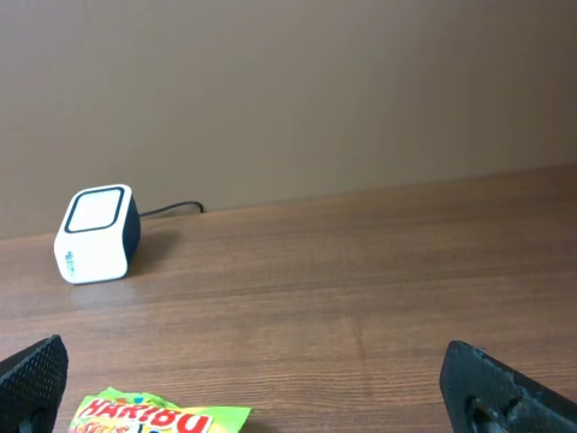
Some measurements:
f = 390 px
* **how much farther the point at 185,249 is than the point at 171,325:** 142 mm.
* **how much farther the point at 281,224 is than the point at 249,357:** 225 mm.
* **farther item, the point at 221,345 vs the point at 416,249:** The point at 416,249.
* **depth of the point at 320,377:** 317 mm.
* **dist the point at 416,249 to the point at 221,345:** 253 mm.
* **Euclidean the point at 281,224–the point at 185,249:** 141 mm.
